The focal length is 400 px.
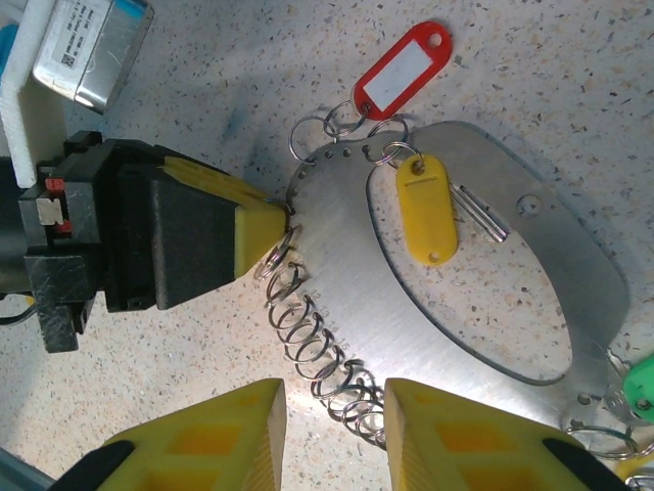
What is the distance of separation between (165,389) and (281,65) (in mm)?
211

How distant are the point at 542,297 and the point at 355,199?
0.298ft

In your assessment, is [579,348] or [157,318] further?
[157,318]

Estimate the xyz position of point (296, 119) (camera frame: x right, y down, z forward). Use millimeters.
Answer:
(-17, -68, 209)

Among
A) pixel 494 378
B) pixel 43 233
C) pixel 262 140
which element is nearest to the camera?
pixel 43 233

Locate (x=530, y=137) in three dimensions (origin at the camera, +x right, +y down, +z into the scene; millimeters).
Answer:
(80, -44, 157)

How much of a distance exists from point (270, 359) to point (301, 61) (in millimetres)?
159

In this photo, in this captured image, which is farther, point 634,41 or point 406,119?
point 406,119

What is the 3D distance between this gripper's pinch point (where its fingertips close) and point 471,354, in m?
0.096

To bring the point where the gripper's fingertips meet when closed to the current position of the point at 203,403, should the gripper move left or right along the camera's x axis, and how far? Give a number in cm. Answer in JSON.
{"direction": "left", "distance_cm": 2.6}

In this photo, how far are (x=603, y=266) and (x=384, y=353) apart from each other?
9.5 cm

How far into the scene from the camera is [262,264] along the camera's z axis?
22.0cm

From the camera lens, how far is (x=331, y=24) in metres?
0.199

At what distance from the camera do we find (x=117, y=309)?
0.170m

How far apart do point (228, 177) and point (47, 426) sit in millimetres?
285

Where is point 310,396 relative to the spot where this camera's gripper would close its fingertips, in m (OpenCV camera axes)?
(-0.011, 0.041, 0.113)

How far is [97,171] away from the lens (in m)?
0.139

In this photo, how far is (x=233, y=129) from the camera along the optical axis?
0.754ft

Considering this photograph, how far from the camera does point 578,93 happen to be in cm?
14.9

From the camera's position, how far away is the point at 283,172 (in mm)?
213

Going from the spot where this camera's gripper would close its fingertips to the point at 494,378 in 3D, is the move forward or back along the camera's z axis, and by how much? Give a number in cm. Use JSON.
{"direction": "forward", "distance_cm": 7.1}

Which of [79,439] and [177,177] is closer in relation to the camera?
[177,177]

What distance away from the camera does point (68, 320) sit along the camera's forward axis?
0.465 feet

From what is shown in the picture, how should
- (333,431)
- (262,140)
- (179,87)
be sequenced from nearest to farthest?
(333,431) → (262,140) → (179,87)

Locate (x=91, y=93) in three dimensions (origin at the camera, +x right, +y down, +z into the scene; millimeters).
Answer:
(-82, -54, 138)

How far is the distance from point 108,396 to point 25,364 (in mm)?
120

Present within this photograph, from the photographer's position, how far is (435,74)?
17.4 cm
